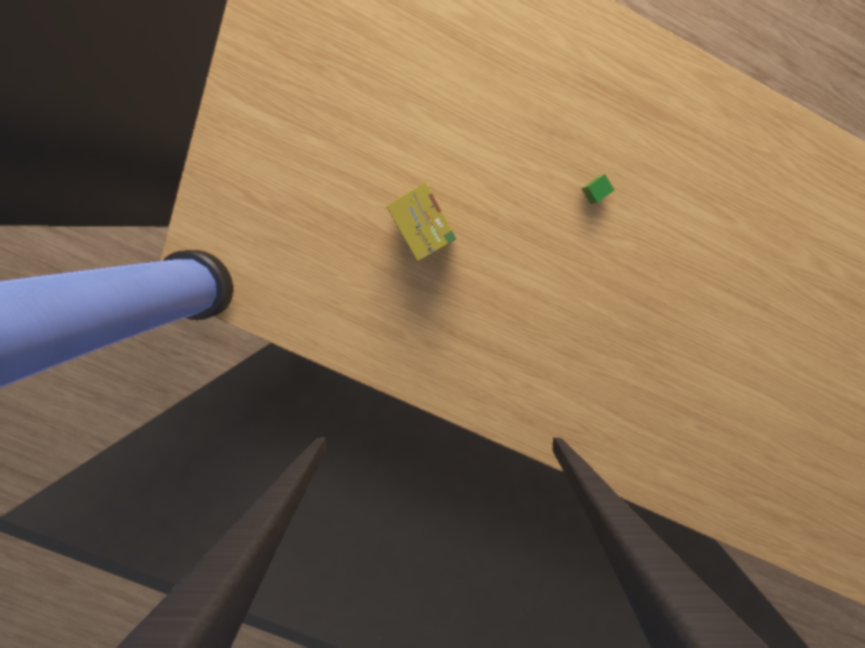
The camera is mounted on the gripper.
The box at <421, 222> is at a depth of 37.0 cm.
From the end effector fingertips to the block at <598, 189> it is 37.9 cm.
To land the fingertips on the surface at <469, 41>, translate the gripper 3.4 cm to the right, 28.4 cm up and 33.0 cm forward.
